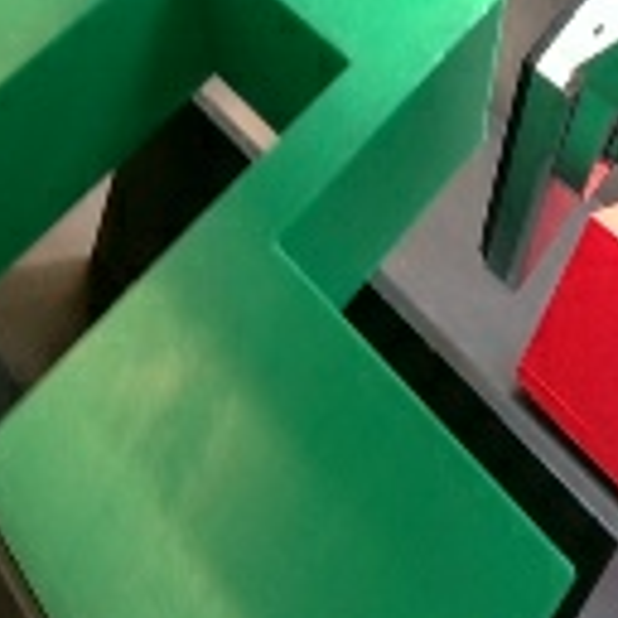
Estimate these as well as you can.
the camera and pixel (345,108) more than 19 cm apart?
no

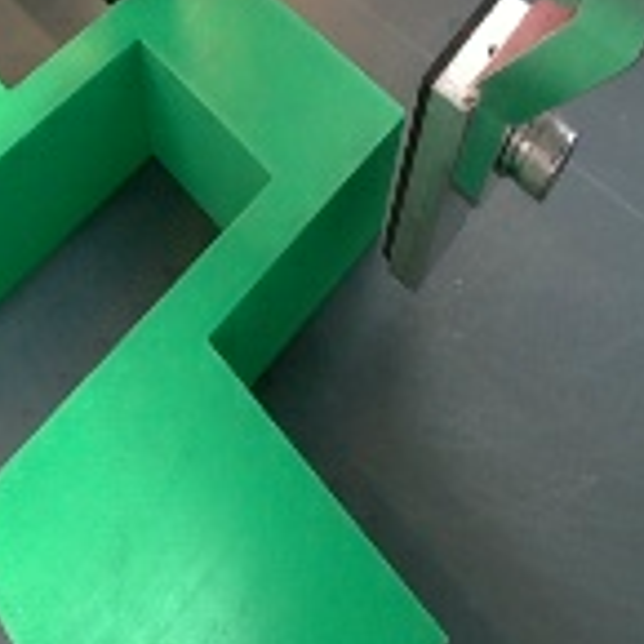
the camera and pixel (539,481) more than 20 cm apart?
no

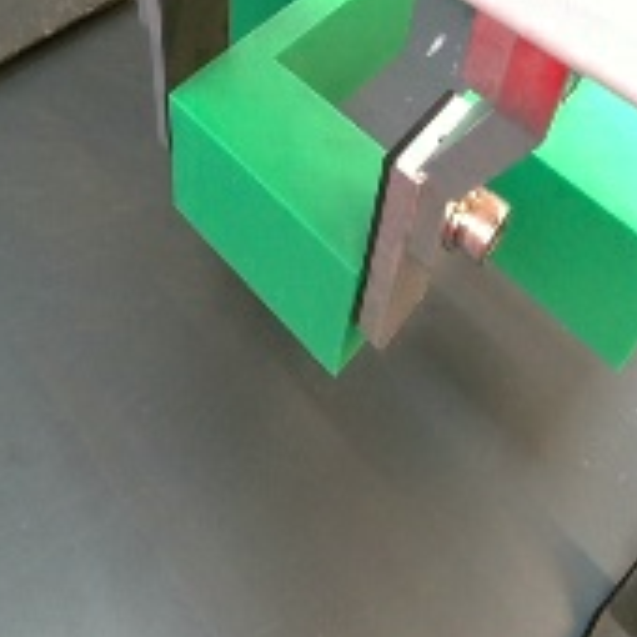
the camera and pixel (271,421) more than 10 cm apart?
yes

